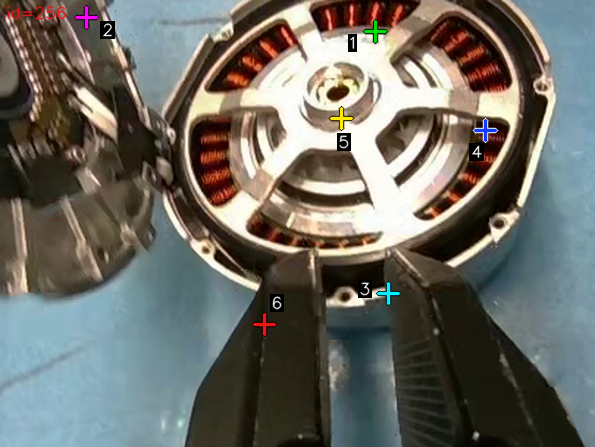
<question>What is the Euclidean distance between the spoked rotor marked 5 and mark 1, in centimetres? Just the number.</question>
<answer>3.0</answer>
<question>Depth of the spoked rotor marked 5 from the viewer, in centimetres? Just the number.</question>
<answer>13.5</answer>
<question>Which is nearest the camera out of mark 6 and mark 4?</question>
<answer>mark 6</answer>
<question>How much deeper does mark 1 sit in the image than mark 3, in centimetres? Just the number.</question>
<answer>4.2</answer>
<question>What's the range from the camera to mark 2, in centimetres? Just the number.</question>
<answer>13.0</answer>
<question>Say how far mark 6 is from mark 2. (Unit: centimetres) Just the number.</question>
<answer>9.1</answer>
